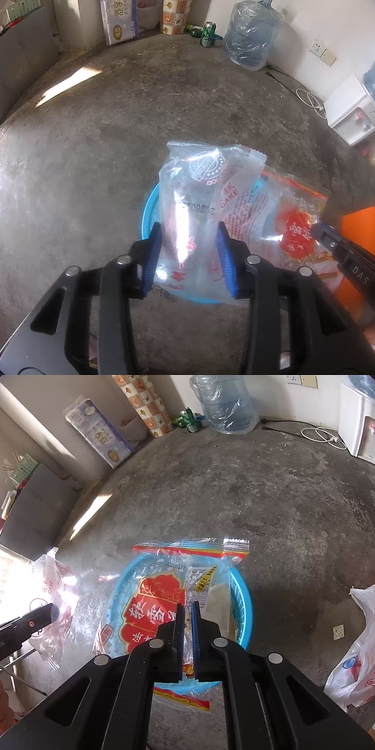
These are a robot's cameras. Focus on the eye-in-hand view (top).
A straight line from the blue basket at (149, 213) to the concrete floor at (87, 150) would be 38.6 cm long.
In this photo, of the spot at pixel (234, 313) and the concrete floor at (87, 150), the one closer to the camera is the spot at pixel (234, 313).
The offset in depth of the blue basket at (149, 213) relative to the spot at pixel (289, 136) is -38.9 cm.
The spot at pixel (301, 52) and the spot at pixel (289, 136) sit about 64.8 cm from each other.
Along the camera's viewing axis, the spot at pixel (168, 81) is 64.0 cm out.
